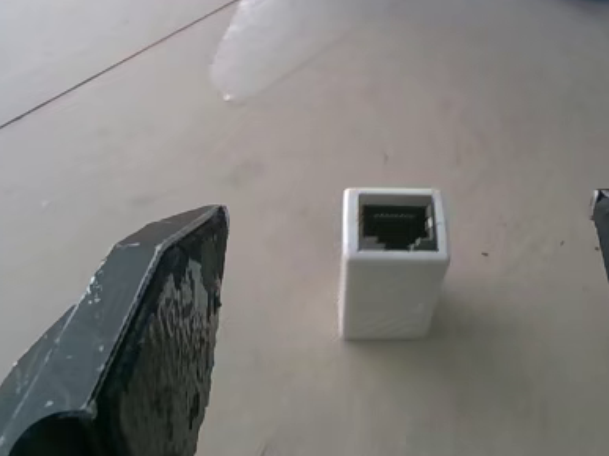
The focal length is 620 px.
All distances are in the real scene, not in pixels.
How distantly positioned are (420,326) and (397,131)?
7.4 centimetres

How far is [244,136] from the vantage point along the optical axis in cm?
19.5

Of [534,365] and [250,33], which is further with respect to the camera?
[250,33]

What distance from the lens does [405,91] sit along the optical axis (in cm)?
20.2

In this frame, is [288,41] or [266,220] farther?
[288,41]

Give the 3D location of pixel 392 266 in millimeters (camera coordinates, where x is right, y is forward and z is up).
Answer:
(17, 120, -7)

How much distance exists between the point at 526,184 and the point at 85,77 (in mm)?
147

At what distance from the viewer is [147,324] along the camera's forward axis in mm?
68

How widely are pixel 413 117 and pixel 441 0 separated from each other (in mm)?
64

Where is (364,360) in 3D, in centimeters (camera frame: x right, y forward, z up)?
(1.4, 14.6, -3.1)

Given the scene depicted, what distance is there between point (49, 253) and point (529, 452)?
12.8cm

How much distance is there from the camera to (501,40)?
0.214m

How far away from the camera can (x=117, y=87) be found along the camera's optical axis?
0.685 ft

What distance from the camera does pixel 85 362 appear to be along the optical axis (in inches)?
2.48

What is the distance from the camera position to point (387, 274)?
0.402 ft

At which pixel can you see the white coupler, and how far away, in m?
(394, 257), 0.118 m

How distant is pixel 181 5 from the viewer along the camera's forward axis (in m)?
0.230
